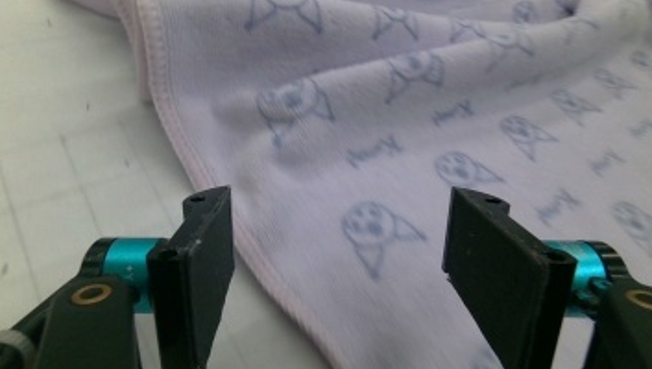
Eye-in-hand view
(1) How far off is the lavender towel located at (425, 150) from whoever took this picture?
Solution: It's 7 inches away.
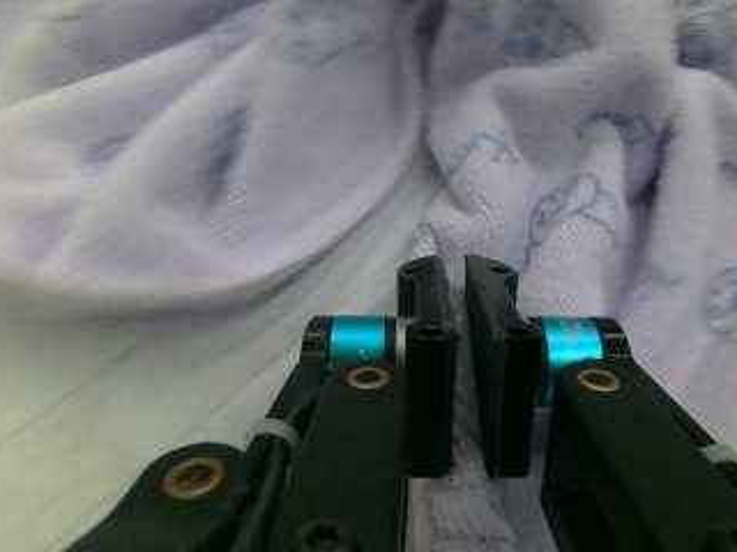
(2) How far off is the cloth located at (627, 173) from whoever took this picture?
Solution: It's 5 inches away.
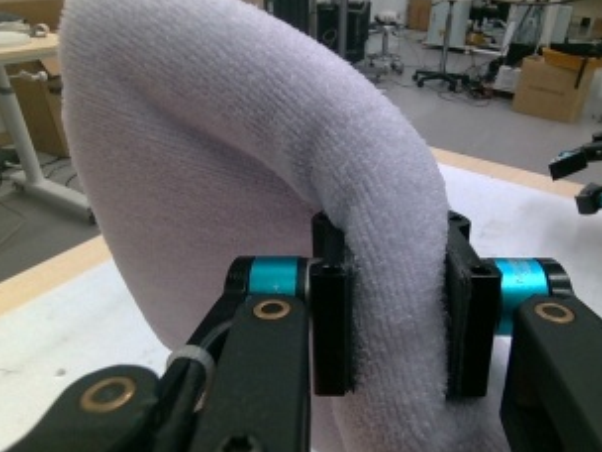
(3) How far off is point (474, 391) from whoever took this picture?
Solution: It's 3 inches away.
